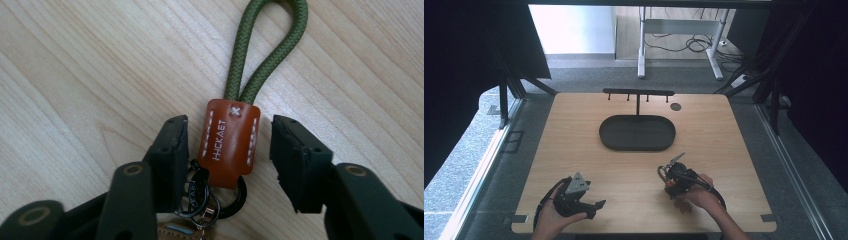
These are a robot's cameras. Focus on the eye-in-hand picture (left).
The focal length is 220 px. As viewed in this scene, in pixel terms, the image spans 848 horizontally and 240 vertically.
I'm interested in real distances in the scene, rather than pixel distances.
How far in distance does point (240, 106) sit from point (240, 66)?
0.021 metres

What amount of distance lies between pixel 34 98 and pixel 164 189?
9.2 centimetres

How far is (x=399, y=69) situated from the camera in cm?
11.4

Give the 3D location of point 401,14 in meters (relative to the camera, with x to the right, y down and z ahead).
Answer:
(0.100, -0.056, 0.114)

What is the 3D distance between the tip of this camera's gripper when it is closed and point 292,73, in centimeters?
4.5

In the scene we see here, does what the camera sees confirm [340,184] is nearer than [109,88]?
Yes

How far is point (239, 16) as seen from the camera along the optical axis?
11.3 centimetres

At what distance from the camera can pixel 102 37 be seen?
112mm

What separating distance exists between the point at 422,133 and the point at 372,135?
26mm

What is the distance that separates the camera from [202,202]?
0.332 ft

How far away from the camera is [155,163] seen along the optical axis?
2.68 inches

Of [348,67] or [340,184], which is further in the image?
[348,67]

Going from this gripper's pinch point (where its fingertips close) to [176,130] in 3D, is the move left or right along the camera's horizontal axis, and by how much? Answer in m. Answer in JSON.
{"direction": "left", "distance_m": 0.022}

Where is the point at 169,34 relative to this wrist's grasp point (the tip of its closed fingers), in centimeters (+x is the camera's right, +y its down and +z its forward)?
(-3.1, -5.1, 0.0)

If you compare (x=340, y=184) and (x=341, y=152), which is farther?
(x=341, y=152)

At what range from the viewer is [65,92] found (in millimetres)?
111

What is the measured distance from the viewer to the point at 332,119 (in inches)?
4.42

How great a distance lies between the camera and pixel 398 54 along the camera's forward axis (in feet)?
0.373

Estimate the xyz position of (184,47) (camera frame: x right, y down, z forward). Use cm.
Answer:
(-1.4, -3.7, 11.2)

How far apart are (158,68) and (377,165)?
124 mm

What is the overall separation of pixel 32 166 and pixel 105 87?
0.179 ft

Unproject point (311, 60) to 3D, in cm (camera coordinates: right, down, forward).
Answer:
(5.2, -3.1, 11.3)

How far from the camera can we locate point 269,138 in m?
0.112

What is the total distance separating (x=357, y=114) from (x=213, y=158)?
0.079m

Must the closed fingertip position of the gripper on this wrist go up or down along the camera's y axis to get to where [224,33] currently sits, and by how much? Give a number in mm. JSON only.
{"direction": "up", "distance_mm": 51}
